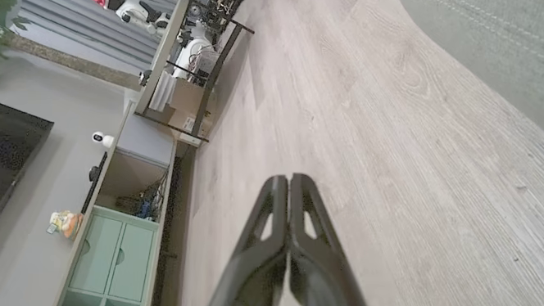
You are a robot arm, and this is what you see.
Between pixel x=170, y=87 and the low cabinet @ x=114, y=252, the greater distance from the camera belongs to pixel x=170, y=87.
Between pixel x=452, y=88 and pixel x=215, y=213, the one closer to the camera is pixel x=452, y=88.
Comparing pixel x=33, y=264 and pixel x=383, y=65, the smaller distance from the camera belongs to pixel x=383, y=65.
